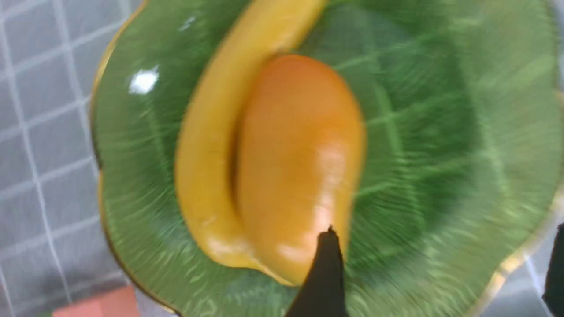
- Which is closer: the mango near (299, 162), the banana near (207, 154)?
- the mango
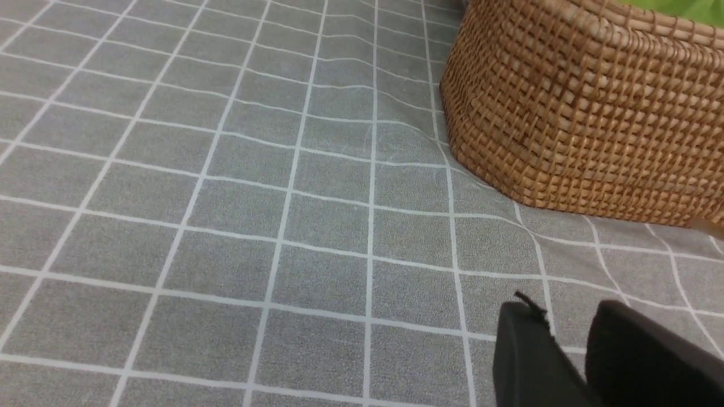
- Which is closer: the basket near (582, 113), pixel (270, 303)?
- pixel (270, 303)
